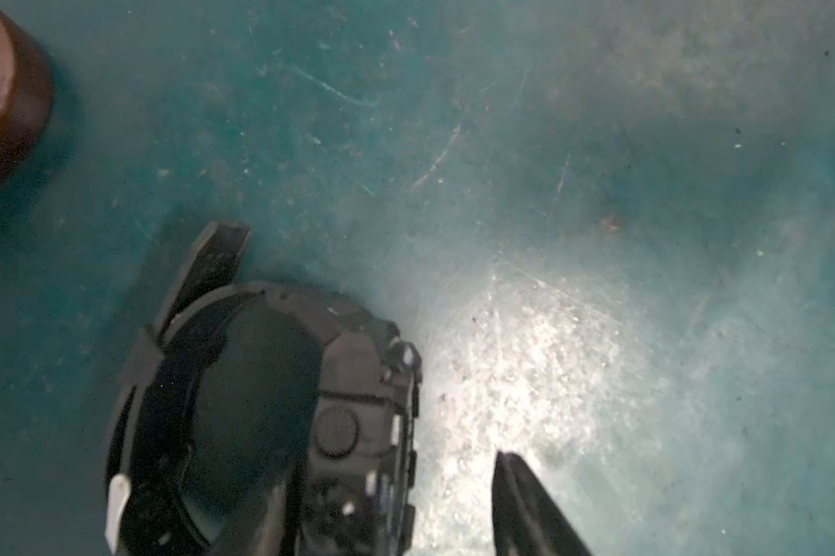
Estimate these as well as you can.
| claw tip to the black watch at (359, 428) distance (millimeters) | 27 |
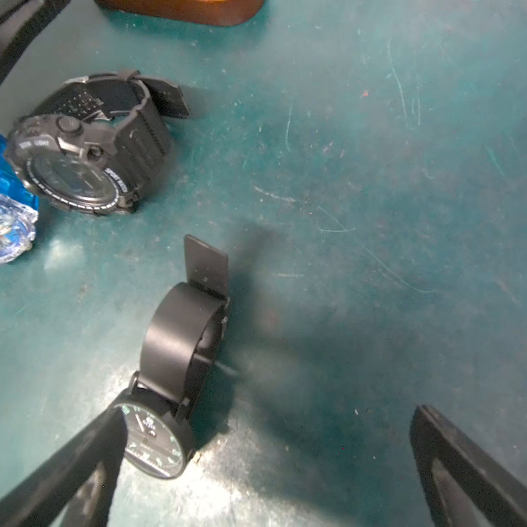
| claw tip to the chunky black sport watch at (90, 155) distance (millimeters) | 122 |
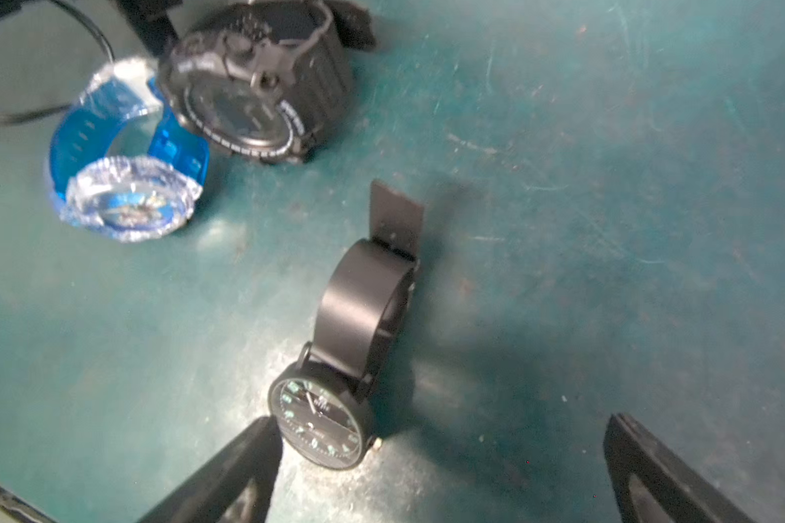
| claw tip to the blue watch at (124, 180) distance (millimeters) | 146 |
